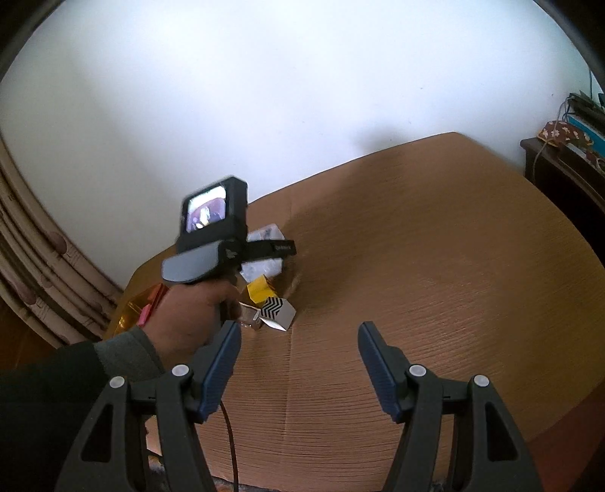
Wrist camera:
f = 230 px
[request] dist the spot at pixel (361, 301) to the spot at pixel (286, 91)? Report lengths in inches. A rough figure will do.
[reply] 18
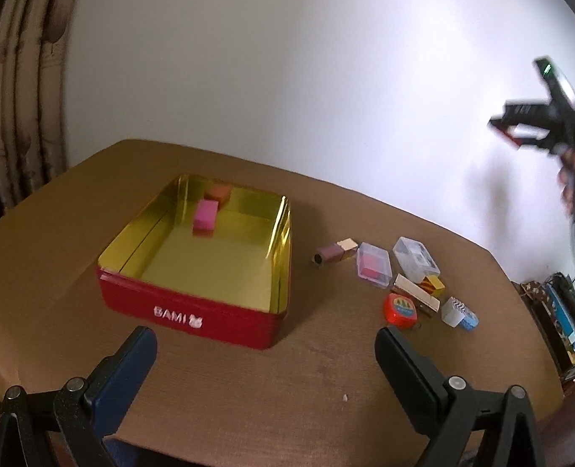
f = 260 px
[request] dist the spot at pixel (388, 178) to the spot at pixel (357, 121)? Report lengths in inches. A rough figure will do.
[reply] 6
